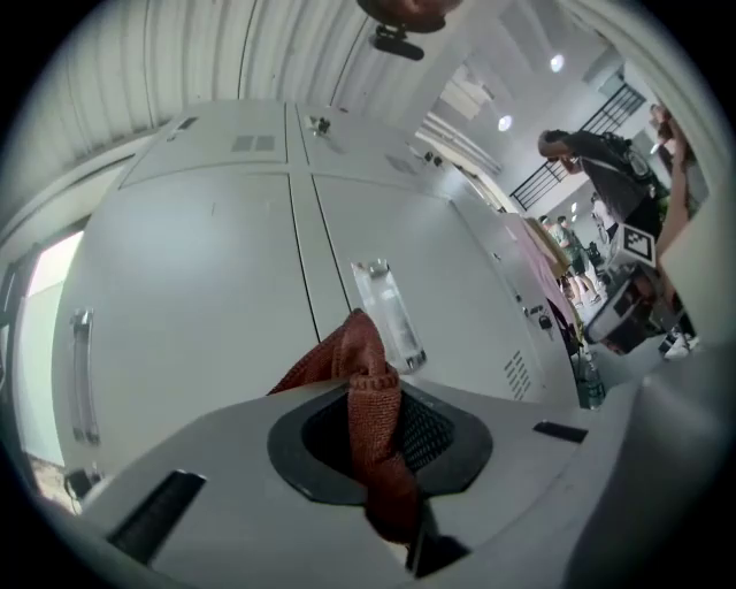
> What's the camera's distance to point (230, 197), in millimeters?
141mm
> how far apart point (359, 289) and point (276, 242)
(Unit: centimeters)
8.7cm
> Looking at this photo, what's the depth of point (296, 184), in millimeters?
182mm
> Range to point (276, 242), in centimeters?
14.2cm
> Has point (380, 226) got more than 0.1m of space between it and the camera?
Yes
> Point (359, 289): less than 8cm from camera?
No
